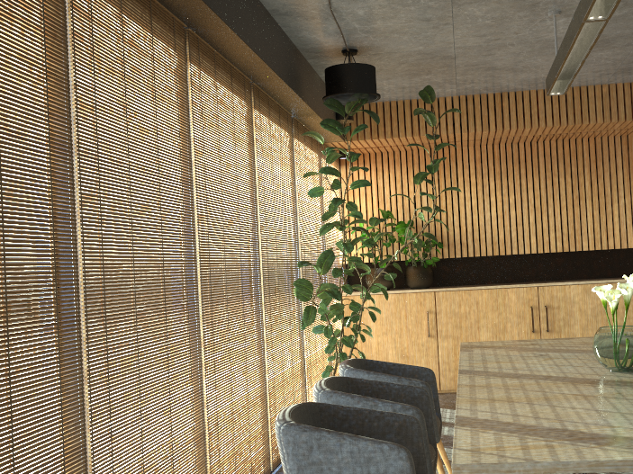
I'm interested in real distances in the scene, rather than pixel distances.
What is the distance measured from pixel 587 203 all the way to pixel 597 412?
7175mm

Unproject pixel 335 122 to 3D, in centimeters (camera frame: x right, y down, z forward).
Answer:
(17, -103, 721)

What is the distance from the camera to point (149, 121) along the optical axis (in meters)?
4.20

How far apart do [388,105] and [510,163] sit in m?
1.93

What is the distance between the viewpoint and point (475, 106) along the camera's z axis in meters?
9.09

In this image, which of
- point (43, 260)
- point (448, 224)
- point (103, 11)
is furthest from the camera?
point (448, 224)

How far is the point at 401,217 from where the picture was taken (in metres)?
10.3

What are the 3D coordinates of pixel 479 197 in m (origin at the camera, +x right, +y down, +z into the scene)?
(2.10, -0.51, 10.16)

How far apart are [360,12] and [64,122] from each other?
3.26 metres

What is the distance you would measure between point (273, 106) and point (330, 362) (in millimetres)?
3305

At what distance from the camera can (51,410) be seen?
10.1ft

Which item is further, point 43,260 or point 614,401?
point 614,401

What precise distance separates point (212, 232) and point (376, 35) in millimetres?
2535

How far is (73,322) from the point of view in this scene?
3280 millimetres

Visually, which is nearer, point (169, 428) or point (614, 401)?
point (614, 401)

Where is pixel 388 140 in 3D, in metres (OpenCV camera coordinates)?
(0.86, -1.14, 9.44)

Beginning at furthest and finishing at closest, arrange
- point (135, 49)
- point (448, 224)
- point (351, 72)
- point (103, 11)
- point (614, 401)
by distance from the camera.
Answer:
1. point (448, 224)
2. point (351, 72)
3. point (135, 49)
4. point (103, 11)
5. point (614, 401)

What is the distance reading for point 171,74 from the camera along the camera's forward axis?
456 cm

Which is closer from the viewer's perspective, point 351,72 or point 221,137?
point 221,137

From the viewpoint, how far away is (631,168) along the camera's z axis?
982cm

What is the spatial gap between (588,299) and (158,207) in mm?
6535

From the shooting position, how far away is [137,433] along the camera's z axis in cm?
382

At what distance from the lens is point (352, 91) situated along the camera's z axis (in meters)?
6.80
